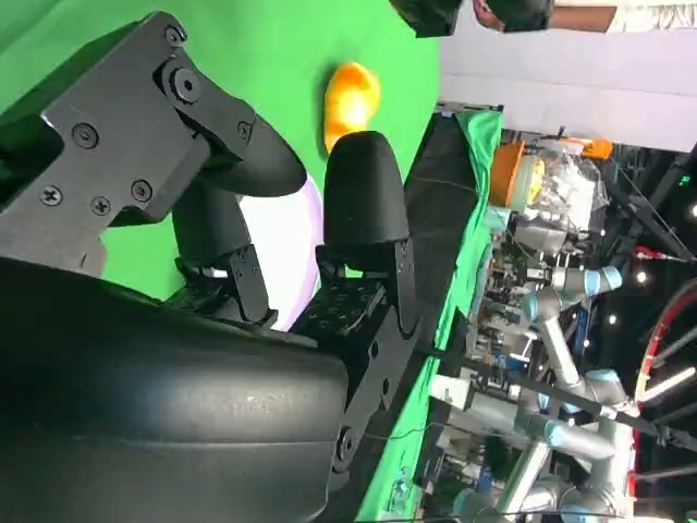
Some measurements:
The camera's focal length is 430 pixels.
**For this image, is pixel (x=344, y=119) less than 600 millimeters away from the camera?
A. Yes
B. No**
A. Yes

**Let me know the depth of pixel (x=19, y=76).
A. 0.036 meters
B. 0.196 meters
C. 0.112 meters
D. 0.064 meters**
B. 0.196 meters

